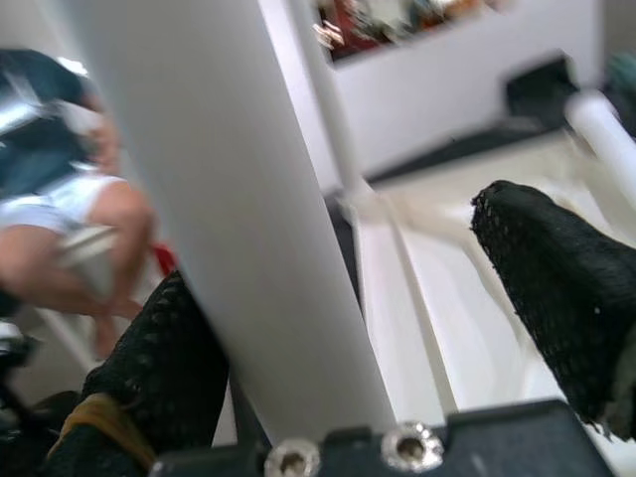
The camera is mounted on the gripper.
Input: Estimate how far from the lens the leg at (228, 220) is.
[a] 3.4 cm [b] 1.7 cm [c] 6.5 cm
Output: [c] 6.5 cm
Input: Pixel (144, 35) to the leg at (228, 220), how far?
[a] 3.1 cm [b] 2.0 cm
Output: [a] 3.1 cm
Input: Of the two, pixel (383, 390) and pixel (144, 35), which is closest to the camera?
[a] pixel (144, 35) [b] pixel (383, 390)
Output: [a] pixel (144, 35)
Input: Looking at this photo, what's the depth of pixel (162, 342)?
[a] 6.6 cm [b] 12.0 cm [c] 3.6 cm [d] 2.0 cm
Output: [a] 6.6 cm
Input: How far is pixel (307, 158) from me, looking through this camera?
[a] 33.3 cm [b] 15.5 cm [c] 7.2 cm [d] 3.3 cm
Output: [c] 7.2 cm
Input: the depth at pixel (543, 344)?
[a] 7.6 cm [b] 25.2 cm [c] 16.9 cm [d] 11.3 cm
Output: [a] 7.6 cm
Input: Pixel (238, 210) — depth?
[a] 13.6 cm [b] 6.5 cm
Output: [b] 6.5 cm
